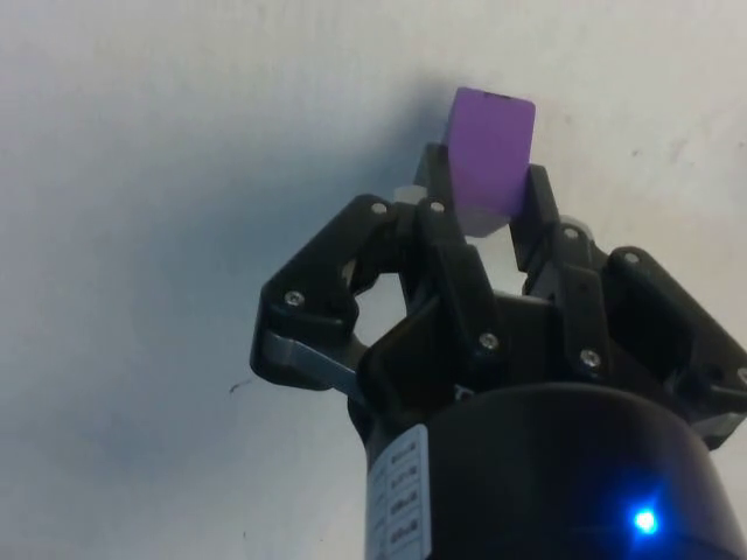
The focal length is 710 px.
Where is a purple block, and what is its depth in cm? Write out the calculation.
Location: (488, 139)
Endpoints: (479, 212), (495, 94)
Apparent span = sqrt((495 - 479)^2 + (212 - 94)^2) = 119 px
Physical span ≈ 4.0 cm
Distance from the camera = focal length * physical span / apparent span = 710 * 4.0 / 119 = 23.9 cm
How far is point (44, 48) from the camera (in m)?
0.265
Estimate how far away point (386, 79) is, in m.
0.274
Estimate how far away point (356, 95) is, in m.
0.277
